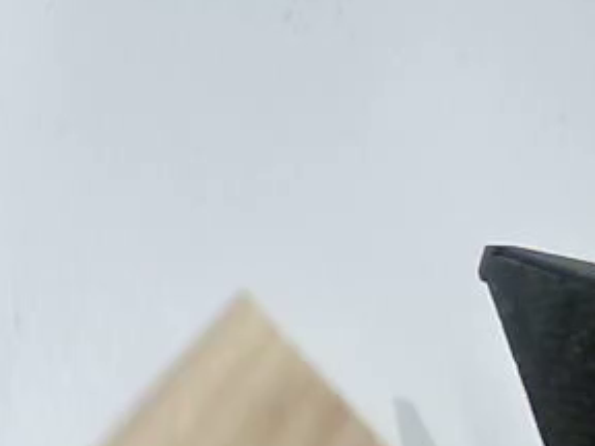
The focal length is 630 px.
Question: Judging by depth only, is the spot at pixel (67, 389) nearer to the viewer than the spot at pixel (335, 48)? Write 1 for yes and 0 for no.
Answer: 1

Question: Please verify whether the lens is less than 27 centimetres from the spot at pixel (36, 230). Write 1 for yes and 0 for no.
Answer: 1

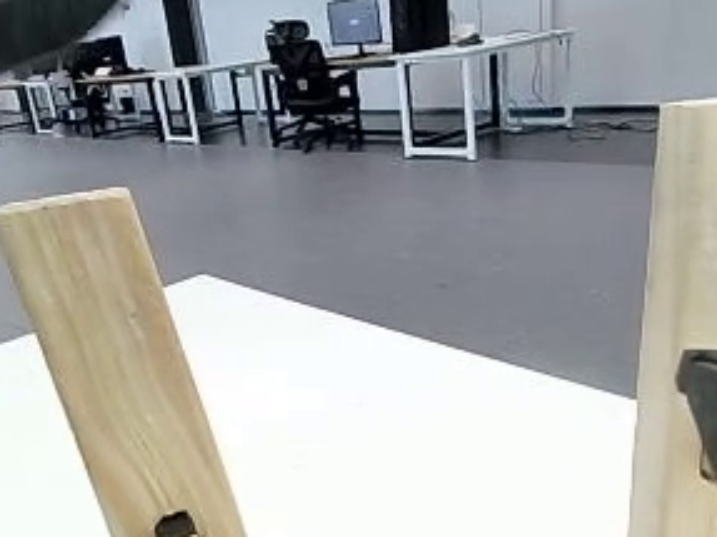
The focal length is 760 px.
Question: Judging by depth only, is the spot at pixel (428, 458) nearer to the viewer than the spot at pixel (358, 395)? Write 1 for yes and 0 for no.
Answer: 1

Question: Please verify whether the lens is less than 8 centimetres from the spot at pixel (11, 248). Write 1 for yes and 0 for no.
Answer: 0

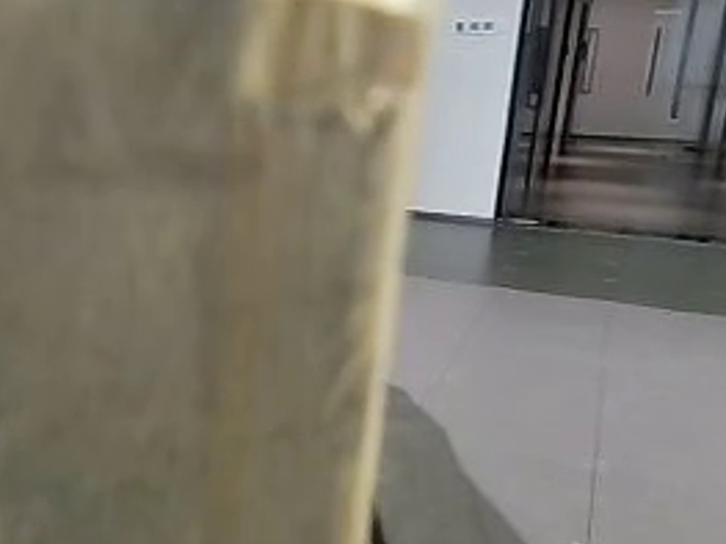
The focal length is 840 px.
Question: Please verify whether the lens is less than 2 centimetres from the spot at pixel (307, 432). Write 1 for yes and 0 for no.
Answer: 0

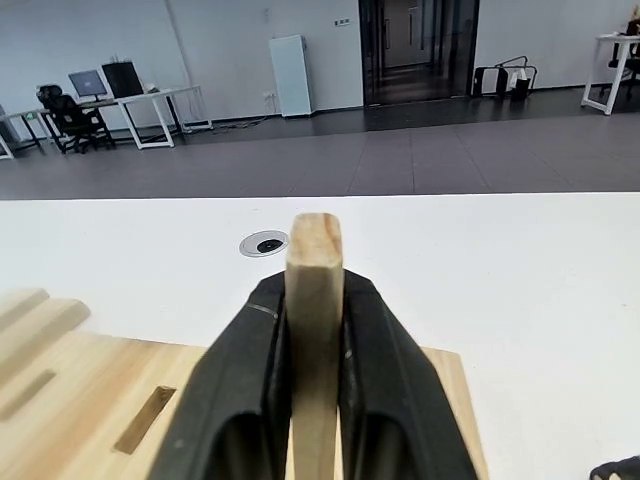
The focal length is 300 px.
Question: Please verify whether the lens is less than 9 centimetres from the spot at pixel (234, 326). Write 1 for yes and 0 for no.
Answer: 1

